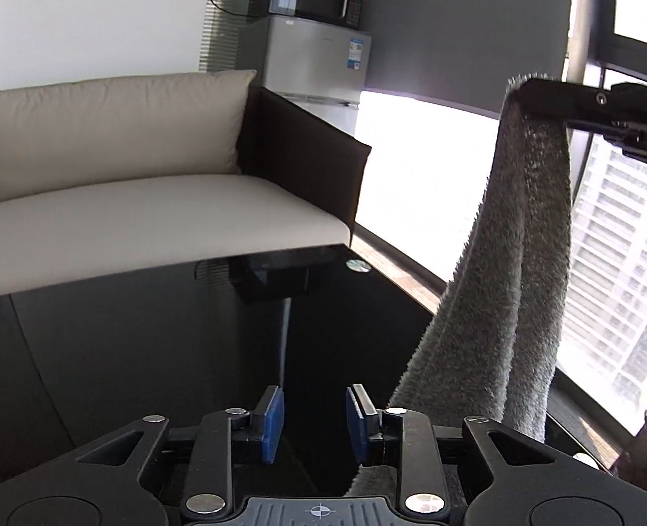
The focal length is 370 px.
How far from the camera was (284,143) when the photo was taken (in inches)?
46.14

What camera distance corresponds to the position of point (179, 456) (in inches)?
3.15

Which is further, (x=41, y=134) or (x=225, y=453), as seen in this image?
(x=41, y=134)

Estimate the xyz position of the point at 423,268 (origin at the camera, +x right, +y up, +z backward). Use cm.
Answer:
(43.1, -2.0, -159.2)

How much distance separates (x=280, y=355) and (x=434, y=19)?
55.70 inches

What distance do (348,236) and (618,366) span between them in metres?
1.011

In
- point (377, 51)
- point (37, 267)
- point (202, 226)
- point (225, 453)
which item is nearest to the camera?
point (225, 453)

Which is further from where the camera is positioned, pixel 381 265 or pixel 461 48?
pixel 381 265

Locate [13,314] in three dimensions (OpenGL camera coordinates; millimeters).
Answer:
(-393, -51, -352)

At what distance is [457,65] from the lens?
1161mm

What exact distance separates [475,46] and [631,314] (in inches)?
40.54

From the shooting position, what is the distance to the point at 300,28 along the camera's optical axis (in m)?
1.304

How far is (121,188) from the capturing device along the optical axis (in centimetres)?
92.2

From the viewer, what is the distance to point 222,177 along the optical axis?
3.623 ft

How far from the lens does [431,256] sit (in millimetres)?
1531

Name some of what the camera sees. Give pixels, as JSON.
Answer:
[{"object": "grey towel", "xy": [494, 276]}]

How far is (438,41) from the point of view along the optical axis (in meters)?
1.204

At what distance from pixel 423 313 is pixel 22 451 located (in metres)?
0.484
